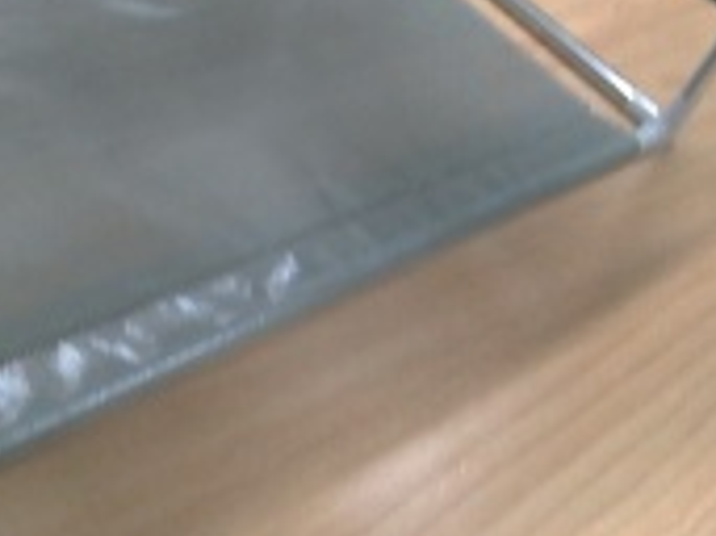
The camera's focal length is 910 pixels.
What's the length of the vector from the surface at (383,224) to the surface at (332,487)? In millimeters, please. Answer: 114 mm
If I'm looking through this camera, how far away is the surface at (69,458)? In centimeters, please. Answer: 26.1 cm
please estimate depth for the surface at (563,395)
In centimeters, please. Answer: 33.3 cm
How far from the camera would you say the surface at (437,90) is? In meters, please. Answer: 0.424 m
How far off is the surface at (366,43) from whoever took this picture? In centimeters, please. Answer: 43.0 cm
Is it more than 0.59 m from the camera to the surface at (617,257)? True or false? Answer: False
